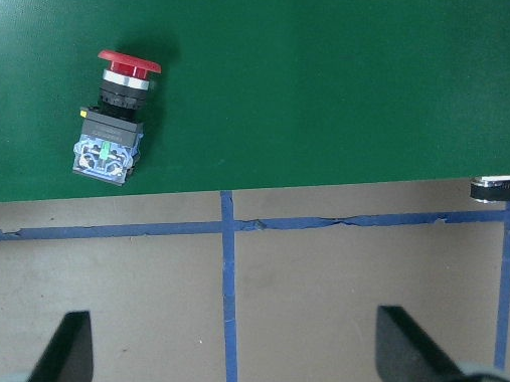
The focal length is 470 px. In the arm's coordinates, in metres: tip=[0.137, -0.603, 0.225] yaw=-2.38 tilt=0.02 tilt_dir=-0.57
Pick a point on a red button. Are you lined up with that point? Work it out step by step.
Red button: at (119, 118)
Where the gripper would land: (212, 194)
Offset right in the image: about -0.060 m
Offset up in the image: about 0.067 m
Image right, in the arm's axes = (cos(yaw), sin(yaw)) = (cos(-2.38), sin(-2.38)) = (-0.724, -0.690)
Image up, in the arm's axes = (-sin(yaw), cos(yaw)) = (0.690, -0.724)
Move = offset right * image right + offset up * image up = -0.060 * (-0.724, -0.690) + 0.067 * (0.690, -0.724) = (0.090, -0.007) m
New position = tip + move = (0.137, -0.603) + (0.090, -0.007) = (0.227, -0.610) m
Length of the move = sqrt(0.090^2 + (-0.007)^2) = 0.090 m
Lined up (within 0.02 m)? 0.090 >= 0.02, so no
